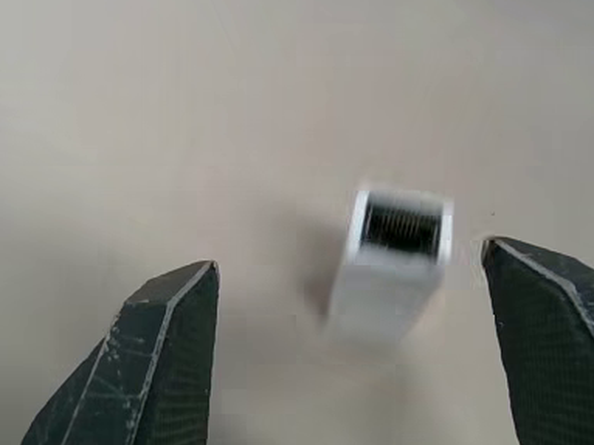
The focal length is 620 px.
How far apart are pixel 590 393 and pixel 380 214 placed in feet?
0.179

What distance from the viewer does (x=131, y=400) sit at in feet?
0.205

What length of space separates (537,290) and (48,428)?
2.42 inches

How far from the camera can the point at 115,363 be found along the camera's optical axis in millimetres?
67

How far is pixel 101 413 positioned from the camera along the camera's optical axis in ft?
0.203

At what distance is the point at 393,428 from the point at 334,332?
24 millimetres

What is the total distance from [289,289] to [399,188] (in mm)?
39

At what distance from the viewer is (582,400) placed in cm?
6.7

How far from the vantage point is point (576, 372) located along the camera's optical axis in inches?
2.71

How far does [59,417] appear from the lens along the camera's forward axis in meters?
0.062

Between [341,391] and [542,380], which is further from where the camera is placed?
[341,391]

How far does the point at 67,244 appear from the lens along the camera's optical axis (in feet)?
0.458

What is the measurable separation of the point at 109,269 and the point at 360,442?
0.216ft

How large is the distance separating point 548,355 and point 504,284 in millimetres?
19

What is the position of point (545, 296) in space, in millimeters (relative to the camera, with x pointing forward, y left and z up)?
(78, -32, -10)

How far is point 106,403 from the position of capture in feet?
0.206

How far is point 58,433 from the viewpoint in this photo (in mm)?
61

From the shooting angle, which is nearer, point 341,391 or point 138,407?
point 138,407

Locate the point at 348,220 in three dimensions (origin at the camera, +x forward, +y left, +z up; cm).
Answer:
(14.6, -1.2, 0.0)

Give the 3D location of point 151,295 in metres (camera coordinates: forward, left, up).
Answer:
(0.079, 0.019, -0.009)

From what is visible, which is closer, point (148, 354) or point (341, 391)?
point (148, 354)
